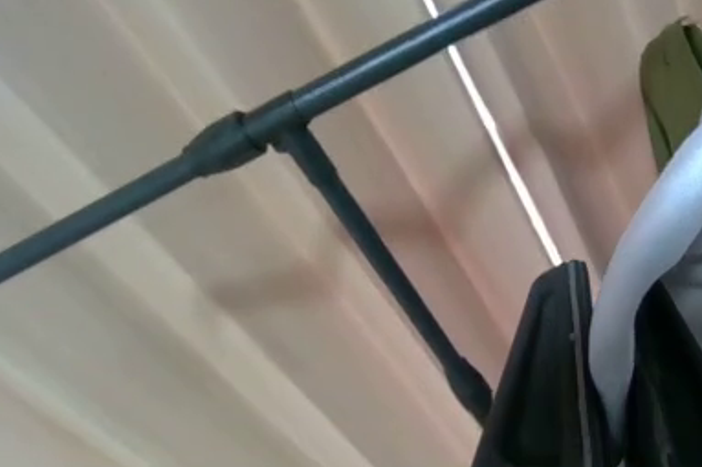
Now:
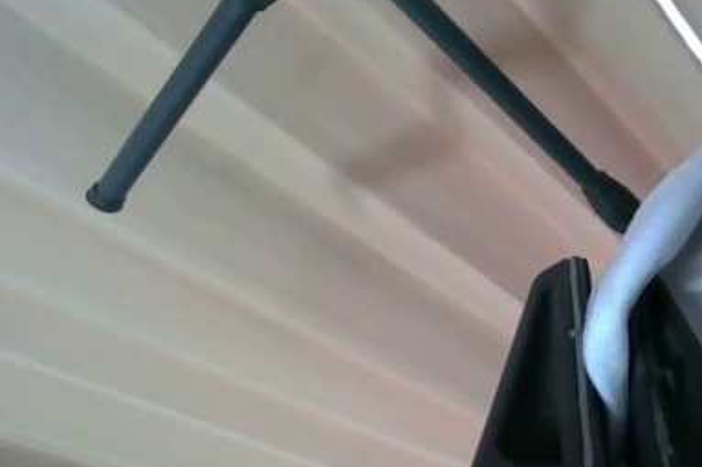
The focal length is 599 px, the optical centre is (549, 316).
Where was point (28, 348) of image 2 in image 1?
out of view
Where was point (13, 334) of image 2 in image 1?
out of view
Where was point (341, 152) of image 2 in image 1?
[215, 277]
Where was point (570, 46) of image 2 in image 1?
[453, 235]
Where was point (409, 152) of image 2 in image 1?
[282, 290]
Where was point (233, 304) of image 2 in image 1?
[32, 401]
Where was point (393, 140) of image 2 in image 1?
[270, 276]
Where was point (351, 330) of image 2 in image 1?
[163, 447]
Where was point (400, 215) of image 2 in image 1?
[256, 344]
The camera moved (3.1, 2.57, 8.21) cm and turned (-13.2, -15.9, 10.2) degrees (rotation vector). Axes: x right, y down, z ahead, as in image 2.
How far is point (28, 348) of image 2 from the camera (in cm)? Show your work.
In image 1: out of view, so can't triangulate
Estimated depth: about 80.3 cm
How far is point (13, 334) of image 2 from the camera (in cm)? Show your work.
In image 1: out of view, so can't triangulate
Estimated depth: about 78.4 cm
